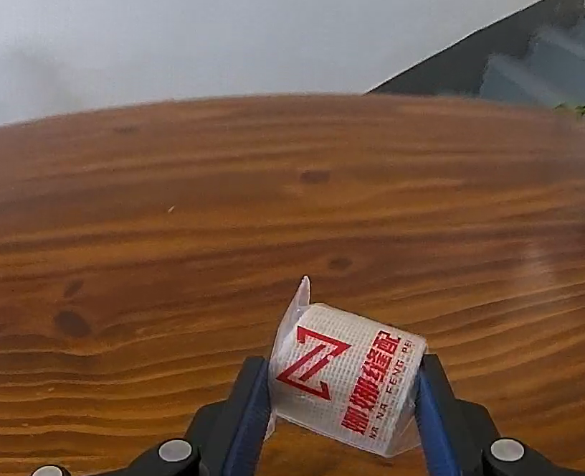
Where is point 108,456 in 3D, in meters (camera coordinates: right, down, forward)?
(-0.087, 0.098, 0.172)

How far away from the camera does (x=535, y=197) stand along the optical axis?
1.213ft

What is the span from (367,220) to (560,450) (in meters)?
0.209

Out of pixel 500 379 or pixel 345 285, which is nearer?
pixel 500 379

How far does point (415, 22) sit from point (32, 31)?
5.026 ft

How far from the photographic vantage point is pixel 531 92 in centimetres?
137.0

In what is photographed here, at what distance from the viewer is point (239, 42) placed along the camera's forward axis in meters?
1.561

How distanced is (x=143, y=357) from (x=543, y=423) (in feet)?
0.695

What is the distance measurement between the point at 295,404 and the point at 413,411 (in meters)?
0.032

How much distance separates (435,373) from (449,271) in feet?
0.618

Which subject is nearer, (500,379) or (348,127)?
(500,379)

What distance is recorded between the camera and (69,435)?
0.178 m

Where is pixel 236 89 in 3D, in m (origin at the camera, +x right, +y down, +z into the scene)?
(-0.231, -0.587, 1.675)

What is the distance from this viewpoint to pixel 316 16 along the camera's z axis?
1522mm

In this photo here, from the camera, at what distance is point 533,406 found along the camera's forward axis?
195 mm

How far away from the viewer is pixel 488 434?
0.082 meters

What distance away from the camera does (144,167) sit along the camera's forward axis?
0.378 metres

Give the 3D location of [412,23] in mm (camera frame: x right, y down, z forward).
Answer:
(456, -857, 1558)

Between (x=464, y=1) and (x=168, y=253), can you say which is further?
(x=464, y=1)

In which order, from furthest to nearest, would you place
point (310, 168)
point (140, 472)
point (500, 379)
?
point (310, 168)
point (500, 379)
point (140, 472)

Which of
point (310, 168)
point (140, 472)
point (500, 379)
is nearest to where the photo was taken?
point (140, 472)

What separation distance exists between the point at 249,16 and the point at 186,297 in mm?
1519

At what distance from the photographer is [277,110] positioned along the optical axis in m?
0.492
